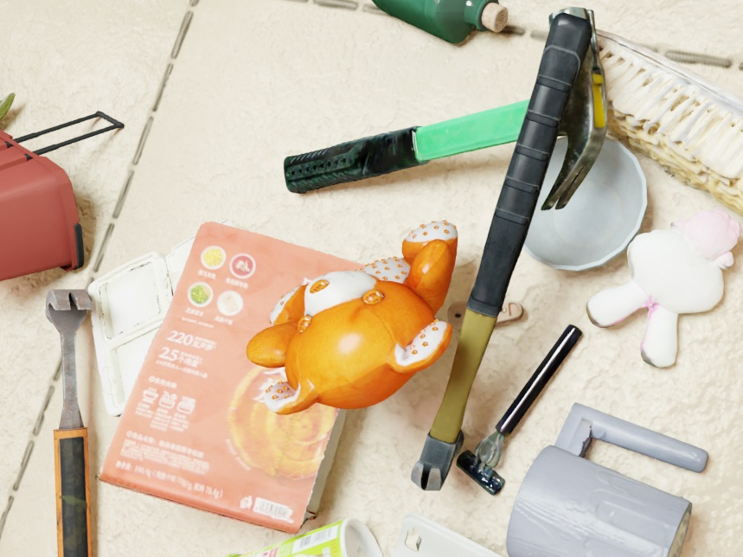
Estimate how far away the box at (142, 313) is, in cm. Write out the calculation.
Opposite edges: (189, 238), (109, 415)
Actual span: about 18.0 cm
Span in the image = sqrt((189 - 109)^2 + (415 - 238)^2) = 194 px
Focal length: about 790 px
Distance from the camera = focal length * actual span / span in the image = 790 * 18.0 / 194 = 73.3 cm
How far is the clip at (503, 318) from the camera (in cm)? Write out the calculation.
Opposite edges: (446, 318), (524, 308)
Actual span: about 6.3 cm
Span in the image = sqrt((524 - 446)^2 + (318 - 308)^2) = 79 px
Distance from the camera = focal length * actual span / span in the image = 790 * 6.3 / 79 = 63.0 cm
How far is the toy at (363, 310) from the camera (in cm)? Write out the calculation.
Opposite edges: (245, 354), (457, 248)
Actual span: about 16.5 cm
Span in the image = sqrt((457 - 245)^2 + (354 - 248)^2) = 237 px
Distance from the camera = focal length * actual span / span in the image = 790 * 16.5 / 237 = 55.0 cm
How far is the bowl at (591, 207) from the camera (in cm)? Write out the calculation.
Opposite edges: (564, 138), (564, 270)
Actual span: about 10.1 cm
Span in the image = 270 - 138 = 132 px
Distance from the camera = focal length * actual span / span in the image = 790 * 10.1 / 132 = 60.4 cm
